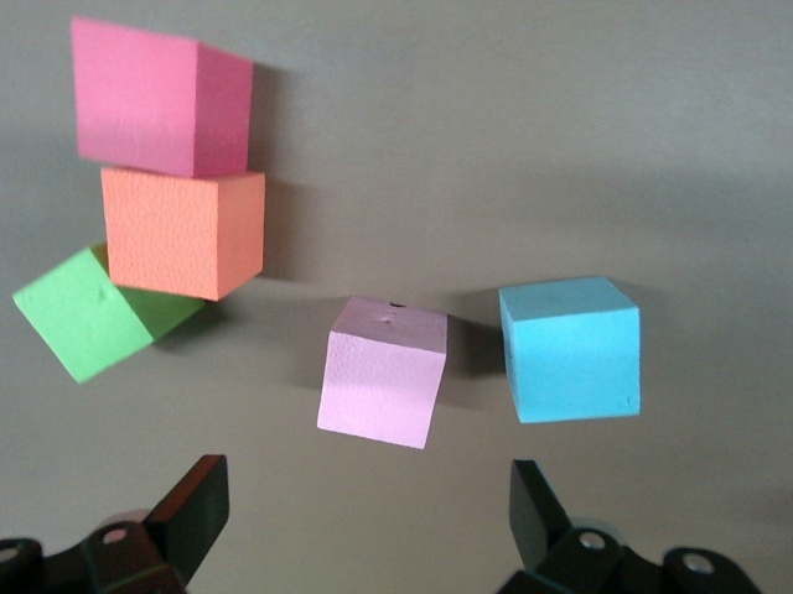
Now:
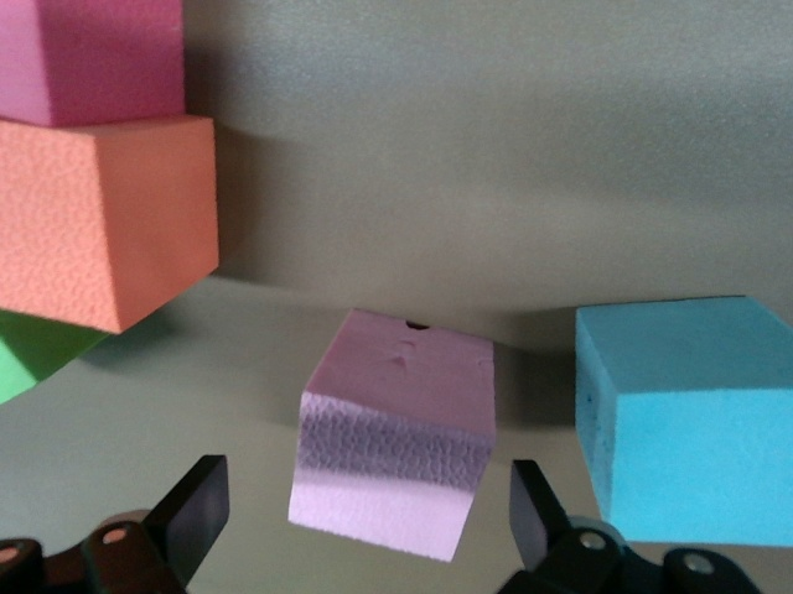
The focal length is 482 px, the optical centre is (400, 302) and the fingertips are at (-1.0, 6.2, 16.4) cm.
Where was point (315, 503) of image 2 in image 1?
[335, 411]
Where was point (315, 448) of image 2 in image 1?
[336, 370]
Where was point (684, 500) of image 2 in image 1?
[559, 390]
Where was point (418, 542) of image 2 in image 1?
[402, 435]
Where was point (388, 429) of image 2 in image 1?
[381, 353]
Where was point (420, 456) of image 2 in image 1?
[402, 370]
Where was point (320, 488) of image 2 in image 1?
[339, 399]
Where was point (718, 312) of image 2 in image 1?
[580, 284]
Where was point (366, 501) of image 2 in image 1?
[368, 407]
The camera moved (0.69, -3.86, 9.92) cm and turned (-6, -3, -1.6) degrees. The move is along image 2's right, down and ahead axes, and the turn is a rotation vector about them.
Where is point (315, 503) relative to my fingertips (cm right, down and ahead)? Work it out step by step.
Match in image 1: (335, 411)
Lens distortion: small
With the camera's turn undone = (335, 411) rotated by (6, 3, 1.6) degrees = (359, 357)
Disparity in y = 357 - 503 = -146 px
Pixels from centre = 357 - 302 = 55 px
Depth = (focal length × move down - pixels from centre × move ahead) / disparity = (482 × (-3.86) - 55 × 9.92) / (-146) = (-1860.52 - 545.6) / (-146) = -2406.12 / (-146) = 16.5 cm
Right of the camera = (x - centre x) × depth / focal length = (315 - 400) × 16.5 / 482 = -2.9 cm
Down from the camera = (y - centre y) × depth / focal length = (503 - 302) × 16.5 / 482 = 6.9 cm
Offset = (right, down, depth) - fingertips = (-2.9, 6.9, 16.5) - (-1.0, 6.2, 16.4) = (-1.9, 0.7, 0.1) cm
Between the fingers? yes
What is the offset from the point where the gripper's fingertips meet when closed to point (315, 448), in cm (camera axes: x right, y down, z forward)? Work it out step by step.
Match in image 1: (336, 370)
Lens distortion: small
With the camera's turn undone = (336, 370) rotated by (6, 3, 1.6) degrees = (361, 317)
Disparity in y = 317 - 448 = -131 px
Pixels from centre = 317 - 302 = 15 px
Depth = (focal length × move down - pixels from centre × move ahead) / disparity = (482 × (-3.86) - 15 × 9.92) / (-131) = (-1860.52 - 148.8) / (-131) = -2009.32 / (-131) = 15.3 cm
Right of the camera = (x - centre x) × depth / focal length = (315 - 400) × 15.3 / 482 = -2.7 cm
Down from the camera = (y - centre y) × depth / focal length = (448 - 302) × 15.3 / 482 = 4.6 cm
Offset = (right, down, depth) - fingertips = (-2.7, 4.6, 15.3) - (-1.0, 6.2, 16.4) = (-1.7, -1.6, -1.1) cm
Between the fingers? maybe
